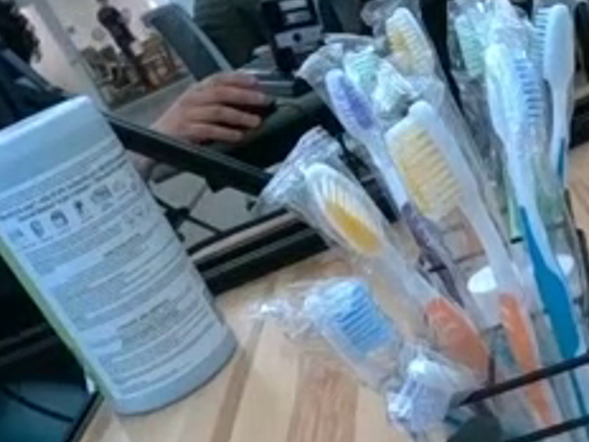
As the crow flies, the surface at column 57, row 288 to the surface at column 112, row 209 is 66 millimetres.
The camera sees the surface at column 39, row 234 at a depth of 591 millimetres.
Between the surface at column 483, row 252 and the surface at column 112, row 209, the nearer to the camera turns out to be the surface at column 483, row 252.
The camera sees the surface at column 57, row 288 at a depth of 604 millimetres.
